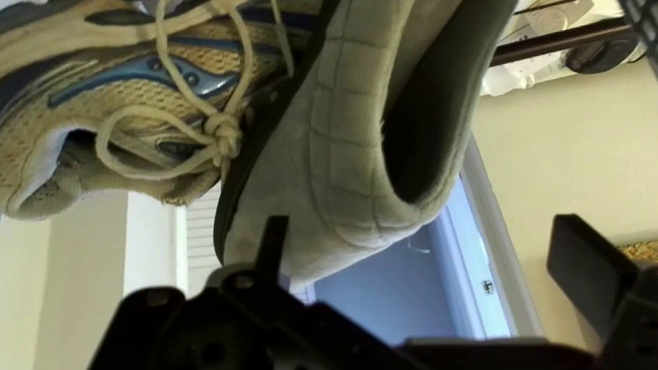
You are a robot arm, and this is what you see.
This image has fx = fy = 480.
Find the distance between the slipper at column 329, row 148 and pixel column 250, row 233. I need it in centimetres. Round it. 7 cm.
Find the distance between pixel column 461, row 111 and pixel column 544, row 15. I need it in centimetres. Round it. 75 cm.
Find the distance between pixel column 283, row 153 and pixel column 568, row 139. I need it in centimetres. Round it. 107 cm.
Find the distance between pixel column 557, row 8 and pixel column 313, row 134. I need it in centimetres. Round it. 80 cm.
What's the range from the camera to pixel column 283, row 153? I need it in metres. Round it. 0.22 m.
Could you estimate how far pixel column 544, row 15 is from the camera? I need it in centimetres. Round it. 85 cm.
